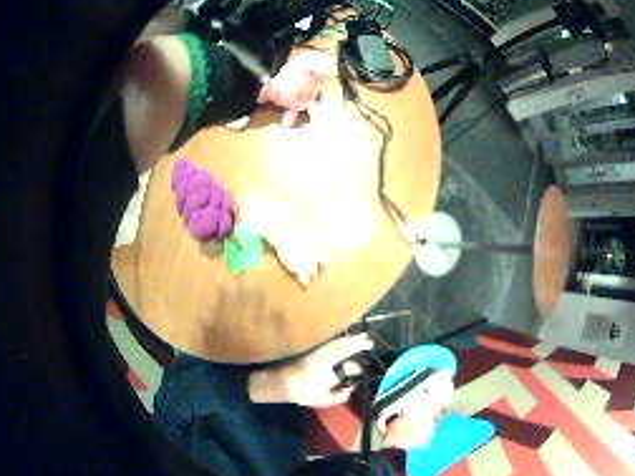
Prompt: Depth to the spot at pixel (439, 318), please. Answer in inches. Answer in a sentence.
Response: The depth of the spot at pixel (439, 318) is 64.0 inches.

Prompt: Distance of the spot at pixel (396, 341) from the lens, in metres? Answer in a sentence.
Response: The spot at pixel (396, 341) lies at roughly 1.534 metres from the camera.

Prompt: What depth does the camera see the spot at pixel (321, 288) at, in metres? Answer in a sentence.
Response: In camera coordinates, the spot at pixel (321, 288) has a depth of 0.305 metres.

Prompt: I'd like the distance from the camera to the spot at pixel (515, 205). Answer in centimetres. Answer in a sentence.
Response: From the viewpoint of this photo, the spot at pixel (515, 205) is 172.3 centimetres away.

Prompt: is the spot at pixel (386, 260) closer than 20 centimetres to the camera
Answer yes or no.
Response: no

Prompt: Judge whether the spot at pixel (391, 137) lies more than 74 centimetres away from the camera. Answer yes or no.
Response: no

